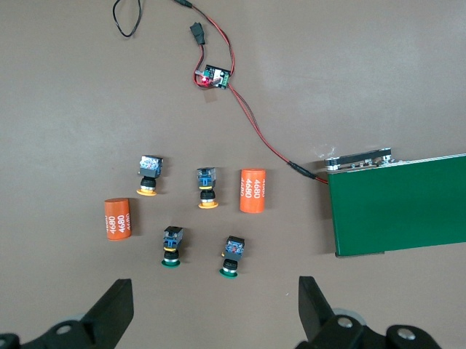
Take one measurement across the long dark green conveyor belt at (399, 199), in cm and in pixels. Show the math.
Real size ≈ 15.5 cm
Endpoints: (395, 160), (406, 249)
Apparent size = √((406 − 395)² + (249 − 160)²) = 90 px
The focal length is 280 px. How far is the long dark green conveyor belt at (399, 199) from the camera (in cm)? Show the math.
Depth = focal length × real size ÷ apparent size = 280 × 15.5 ÷ 90 = 48.2 cm
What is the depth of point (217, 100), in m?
0.546
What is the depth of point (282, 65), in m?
0.527
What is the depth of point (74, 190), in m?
0.597
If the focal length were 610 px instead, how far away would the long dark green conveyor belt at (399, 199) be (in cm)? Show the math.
Depth = focal length × real size ÷ apparent size = 610 × 15.5 ÷ 90 = 105.1 cm
